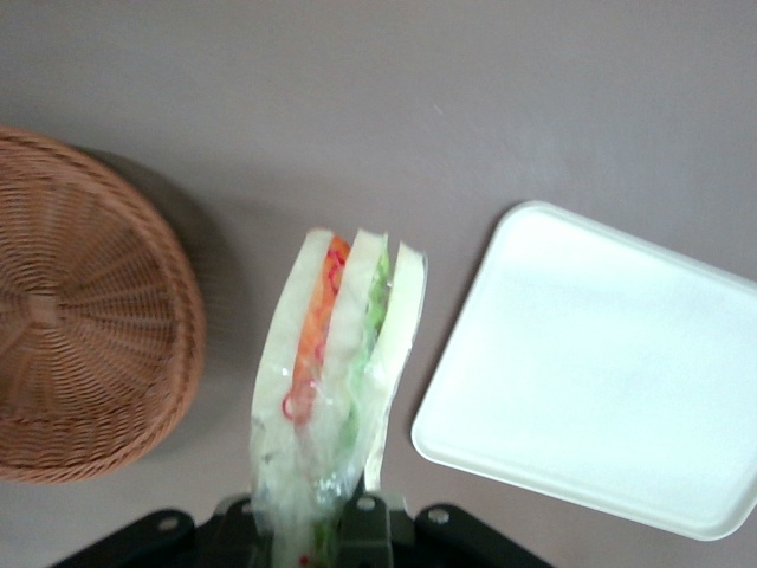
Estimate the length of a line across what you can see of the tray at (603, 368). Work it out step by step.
Physical span ≈ 27.7 cm
Edge pixels: (573, 502), (649, 244)
Span in pixels = √((649 - 573)² + (502 - 244)²) = 269 px
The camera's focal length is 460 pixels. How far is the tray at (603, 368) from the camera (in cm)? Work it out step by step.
Distance from the camera = focal length · physical span / span in pixels = 460 · 27.7 / 269 = 47.4 cm
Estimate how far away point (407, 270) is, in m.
0.166
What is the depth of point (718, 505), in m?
0.493
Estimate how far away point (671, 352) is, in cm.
44.1
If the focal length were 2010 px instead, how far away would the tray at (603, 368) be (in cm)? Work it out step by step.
Distance from the camera = focal length · physical span / span in pixels = 2010 · 27.7 / 269 = 207.0 cm
